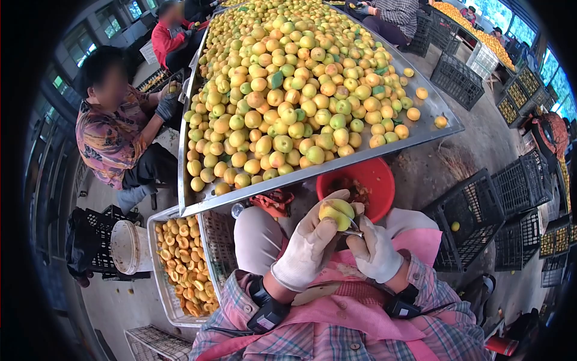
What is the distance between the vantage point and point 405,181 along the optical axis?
0.902 metres

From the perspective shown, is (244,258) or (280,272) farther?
(244,258)

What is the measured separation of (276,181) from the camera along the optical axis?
1.518 ft

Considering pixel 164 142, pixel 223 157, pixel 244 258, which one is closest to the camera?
pixel 244 258

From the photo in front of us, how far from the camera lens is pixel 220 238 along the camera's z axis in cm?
77.2

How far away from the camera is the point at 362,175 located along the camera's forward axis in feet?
2.765

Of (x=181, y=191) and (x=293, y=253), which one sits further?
(x=181, y=191)

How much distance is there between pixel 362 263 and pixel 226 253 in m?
0.706

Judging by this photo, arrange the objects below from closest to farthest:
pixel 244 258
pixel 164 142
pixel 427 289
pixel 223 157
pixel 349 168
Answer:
pixel 427 289, pixel 244 258, pixel 223 157, pixel 349 168, pixel 164 142

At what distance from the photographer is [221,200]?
1.488ft

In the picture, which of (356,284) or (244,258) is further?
(244,258)

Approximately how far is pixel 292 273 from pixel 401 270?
0.178 metres

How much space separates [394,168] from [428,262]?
0.665 meters

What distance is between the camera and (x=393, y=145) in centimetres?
49.3

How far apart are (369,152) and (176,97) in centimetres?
77.5

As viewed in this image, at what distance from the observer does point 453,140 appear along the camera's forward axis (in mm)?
954

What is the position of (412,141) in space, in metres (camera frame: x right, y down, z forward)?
(0.336, -0.127, 0.491)

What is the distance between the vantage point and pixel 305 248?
22.6cm

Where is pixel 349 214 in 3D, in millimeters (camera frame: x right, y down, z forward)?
(58, 41, 228)

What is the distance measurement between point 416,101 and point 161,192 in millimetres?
1524

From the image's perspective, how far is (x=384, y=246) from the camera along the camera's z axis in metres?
0.236

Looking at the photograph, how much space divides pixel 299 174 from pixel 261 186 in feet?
0.323

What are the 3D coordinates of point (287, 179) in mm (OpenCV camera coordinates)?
(-39, -8, 465)
